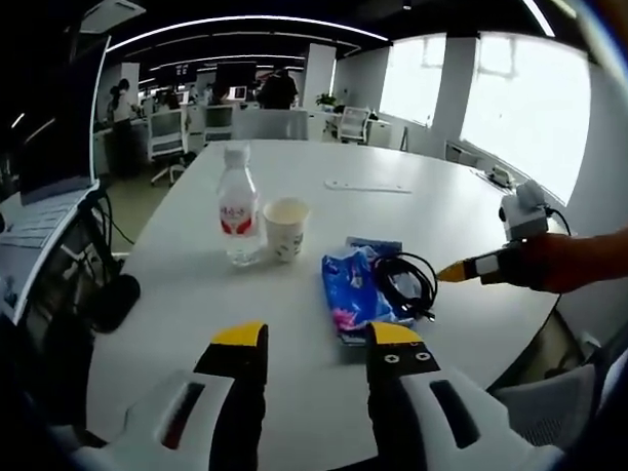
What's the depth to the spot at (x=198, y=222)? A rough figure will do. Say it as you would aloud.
three hundred eighty-nine millimetres

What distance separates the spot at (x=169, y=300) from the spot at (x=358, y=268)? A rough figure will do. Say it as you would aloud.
two hundred seventy-one millimetres

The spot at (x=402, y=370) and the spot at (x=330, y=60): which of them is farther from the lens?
the spot at (x=330, y=60)

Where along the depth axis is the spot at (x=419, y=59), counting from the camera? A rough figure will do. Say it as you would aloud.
two thousand six hundred nine millimetres

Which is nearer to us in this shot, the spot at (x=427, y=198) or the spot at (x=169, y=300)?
the spot at (x=169, y=300)

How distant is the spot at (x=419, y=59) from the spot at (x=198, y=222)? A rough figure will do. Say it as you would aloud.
four thousand four hundred twenty millimetres

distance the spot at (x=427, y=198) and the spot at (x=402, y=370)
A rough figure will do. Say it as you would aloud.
six hundred sixty-six millimetres

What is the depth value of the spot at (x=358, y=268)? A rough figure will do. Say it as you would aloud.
three hundred one millimetres

